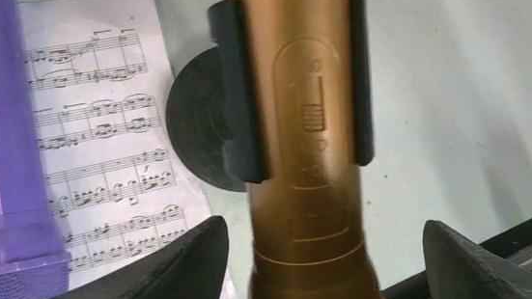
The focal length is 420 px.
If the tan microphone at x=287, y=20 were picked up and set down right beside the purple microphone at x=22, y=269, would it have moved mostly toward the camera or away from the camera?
Away from the camera

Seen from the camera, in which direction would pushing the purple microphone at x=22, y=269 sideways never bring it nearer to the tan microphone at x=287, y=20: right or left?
Left

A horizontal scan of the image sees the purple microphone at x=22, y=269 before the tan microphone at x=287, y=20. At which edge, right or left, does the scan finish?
Right

